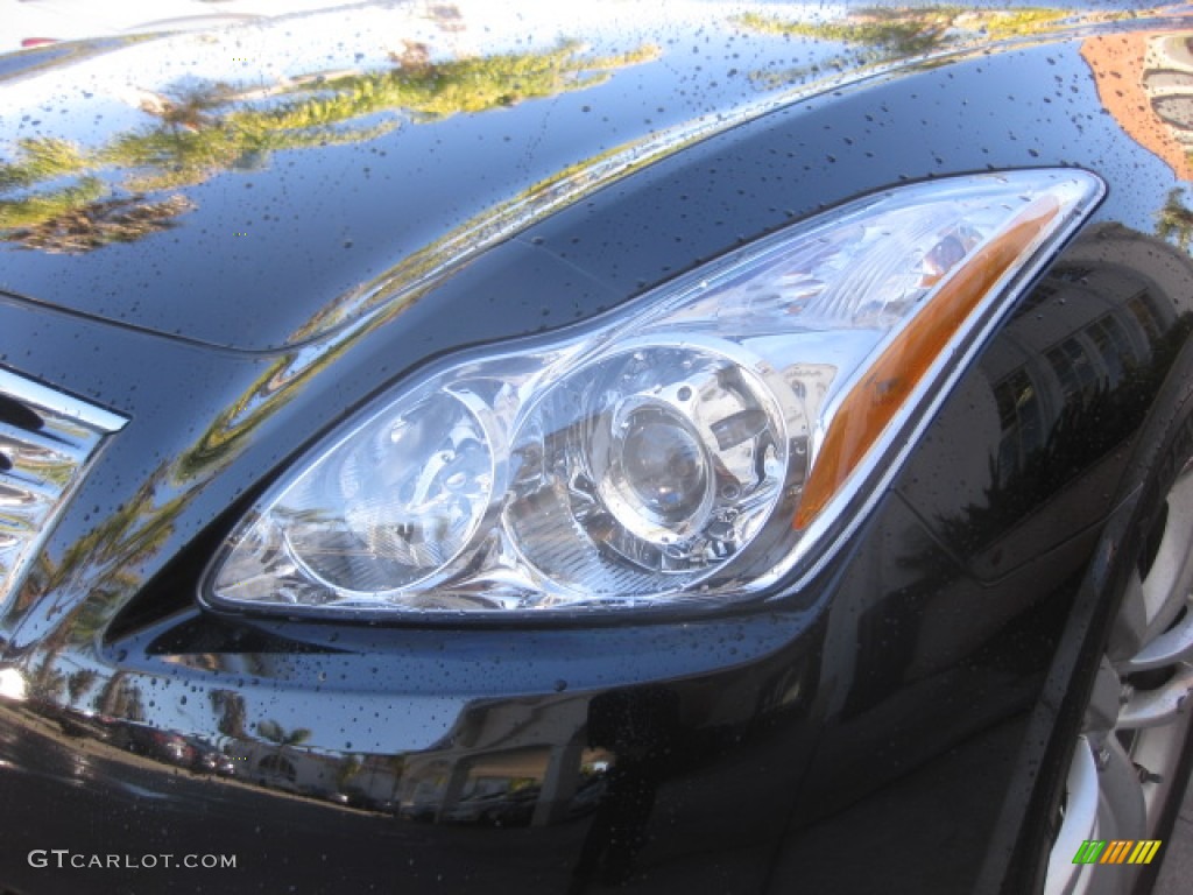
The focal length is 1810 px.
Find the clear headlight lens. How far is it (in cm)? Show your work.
Position in the image: (662, 421)
Opposite edges: (211, 600), (1099, 192)
Size in the image = √((1099 - 211)² + (600 - 192)²) = 977 px
Real size ≈ 57.0 cm
Depth = focal length × real size / size in the image = 1810 × 57.0 / 977 = 105.6 cm
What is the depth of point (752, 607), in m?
1.030
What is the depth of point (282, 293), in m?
1.131
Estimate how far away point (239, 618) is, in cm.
104.2
